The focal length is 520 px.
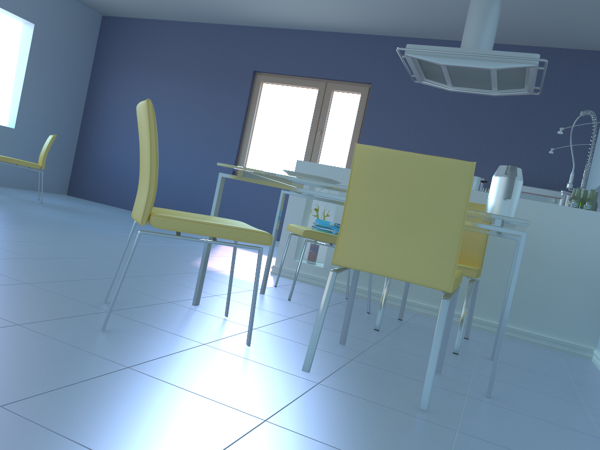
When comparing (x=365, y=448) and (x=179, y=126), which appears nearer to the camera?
(x=365, y=448)

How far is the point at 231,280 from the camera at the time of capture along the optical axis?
6.61ft

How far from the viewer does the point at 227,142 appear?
626cm

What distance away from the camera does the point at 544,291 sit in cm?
293

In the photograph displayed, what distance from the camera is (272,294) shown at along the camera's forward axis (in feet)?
9.11

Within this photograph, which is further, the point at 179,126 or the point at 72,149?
the point at 72,149

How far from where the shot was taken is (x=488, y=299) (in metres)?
3.04

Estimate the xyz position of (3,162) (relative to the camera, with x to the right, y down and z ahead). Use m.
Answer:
(-3.00, -0.64, 5.25)

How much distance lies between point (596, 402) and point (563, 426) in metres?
0.48

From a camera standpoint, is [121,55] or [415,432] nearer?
[415,432]

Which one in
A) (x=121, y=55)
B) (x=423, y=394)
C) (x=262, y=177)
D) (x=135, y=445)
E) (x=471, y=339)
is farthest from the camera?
(x=121, y=55)

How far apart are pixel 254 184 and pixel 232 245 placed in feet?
14.8

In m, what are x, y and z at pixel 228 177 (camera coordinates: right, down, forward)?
(-0.29, -0.19, 2.09)

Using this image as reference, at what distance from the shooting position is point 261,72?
20.4 ft

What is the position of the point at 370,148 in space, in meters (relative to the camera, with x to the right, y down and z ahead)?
(0.20, -0.22, 1.50)

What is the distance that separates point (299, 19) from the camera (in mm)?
5675

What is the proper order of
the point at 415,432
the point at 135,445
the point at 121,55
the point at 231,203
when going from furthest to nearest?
the point at 121,55 > the point at 231,203 > the point at 415,432 > the point at 135,445

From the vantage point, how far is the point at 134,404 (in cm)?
110

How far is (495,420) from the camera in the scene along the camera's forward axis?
1.49 meters

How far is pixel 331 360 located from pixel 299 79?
4.77 m

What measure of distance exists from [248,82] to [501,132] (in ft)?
9.57

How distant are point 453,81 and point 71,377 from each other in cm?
320

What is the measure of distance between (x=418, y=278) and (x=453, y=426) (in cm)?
40
